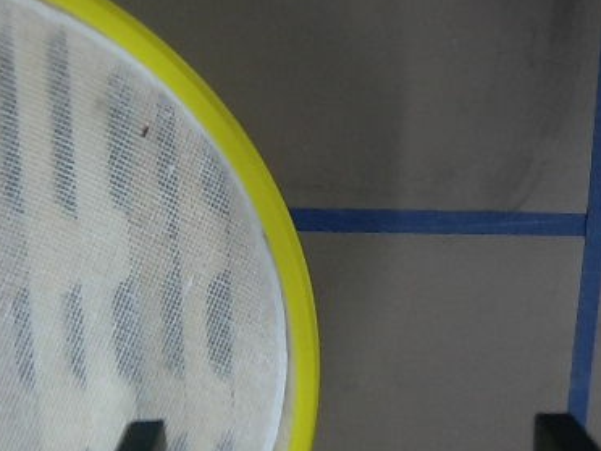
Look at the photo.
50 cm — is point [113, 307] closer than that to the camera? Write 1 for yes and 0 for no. 1
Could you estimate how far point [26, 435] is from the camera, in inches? 8.6 in.
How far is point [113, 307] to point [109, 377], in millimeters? Close to 21 mm.
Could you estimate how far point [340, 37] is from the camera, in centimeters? Depth: 29.4 cm.
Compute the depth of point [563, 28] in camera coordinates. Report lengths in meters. Roughly 0.307 m from the viewpoint.
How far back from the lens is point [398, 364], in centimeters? The camera is 32.5 cm from point [398, 364].
